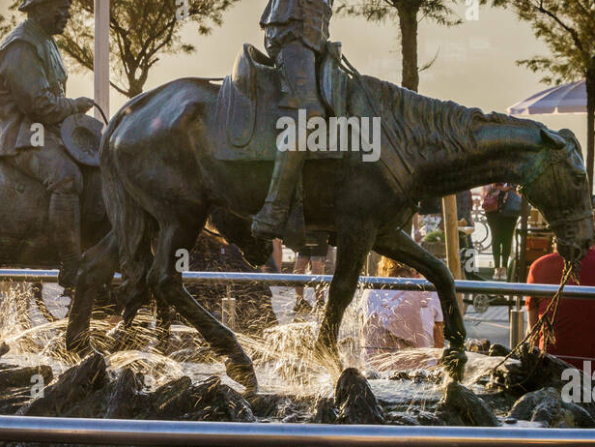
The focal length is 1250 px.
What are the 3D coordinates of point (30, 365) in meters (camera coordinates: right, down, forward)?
(-1.37, 0.72, 6.48)

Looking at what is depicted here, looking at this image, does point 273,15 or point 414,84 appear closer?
point 273,15

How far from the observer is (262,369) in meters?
6.75

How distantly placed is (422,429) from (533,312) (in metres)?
4.58

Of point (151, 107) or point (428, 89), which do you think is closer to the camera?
point (151, 107)

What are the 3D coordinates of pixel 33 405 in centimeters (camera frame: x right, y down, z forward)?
(-113, 78, 544)

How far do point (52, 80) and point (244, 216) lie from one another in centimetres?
180

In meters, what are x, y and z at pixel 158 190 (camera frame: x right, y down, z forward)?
(-0.69, -0.17, 6.28)

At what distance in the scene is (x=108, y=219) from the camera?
291 inches

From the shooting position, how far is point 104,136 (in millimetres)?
6594

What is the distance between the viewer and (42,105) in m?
7.25

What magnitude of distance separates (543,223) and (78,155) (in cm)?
1016

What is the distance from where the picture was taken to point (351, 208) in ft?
19.3

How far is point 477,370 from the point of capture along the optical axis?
6113mm

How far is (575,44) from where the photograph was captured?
21575mm

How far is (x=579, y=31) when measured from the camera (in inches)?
848

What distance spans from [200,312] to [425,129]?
1468mm

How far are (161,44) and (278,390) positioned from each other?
2130cm

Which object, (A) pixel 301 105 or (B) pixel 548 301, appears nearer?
(A) pixel 301 105

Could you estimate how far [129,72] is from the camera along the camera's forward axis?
2647 cm

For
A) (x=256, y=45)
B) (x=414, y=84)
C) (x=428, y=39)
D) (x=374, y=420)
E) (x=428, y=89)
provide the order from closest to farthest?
(x=374, y=420)
(x=256, y=45)
(x=414, y=84)
(x=428, y=39)
(x=428, y=89)

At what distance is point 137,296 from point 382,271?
146 inches

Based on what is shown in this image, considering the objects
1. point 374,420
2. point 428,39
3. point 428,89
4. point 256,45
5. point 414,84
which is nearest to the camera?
point 374,420
